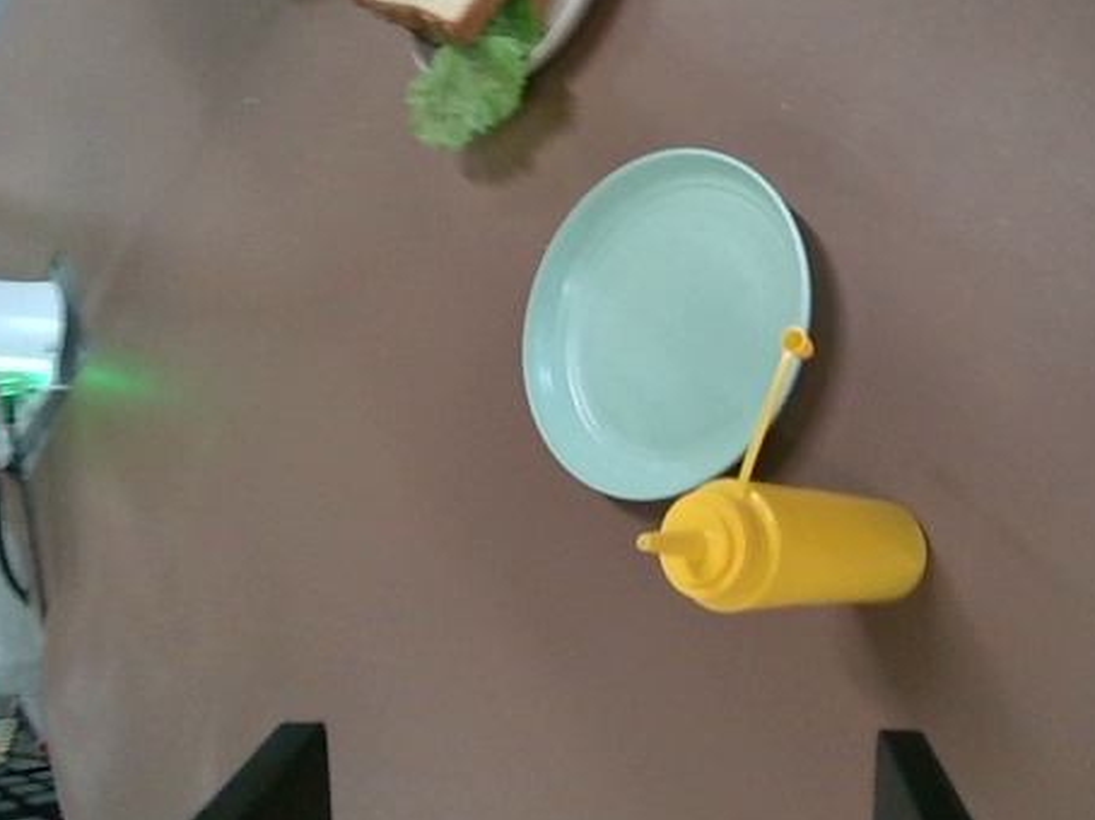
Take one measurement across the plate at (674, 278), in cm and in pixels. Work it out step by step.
True span ≈ 19.7 cm
Edges: (580, 478), (741, 162)
Apparent span = sqrt((741 - 580)^2 + (478 - 162)^2) = 355 px
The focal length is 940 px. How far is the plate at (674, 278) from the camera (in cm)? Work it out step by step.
Depth = focal length * true span / apparent span = 940 * 19.7 / 355 = 52.2 cm
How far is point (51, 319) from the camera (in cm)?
107.3
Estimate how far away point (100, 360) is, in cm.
101.1
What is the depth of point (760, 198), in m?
0.497
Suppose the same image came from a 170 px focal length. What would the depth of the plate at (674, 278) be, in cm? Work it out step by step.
Depth = focal length * true span / apparent span = 170 * 19.7 / 355 = 9.4 cm
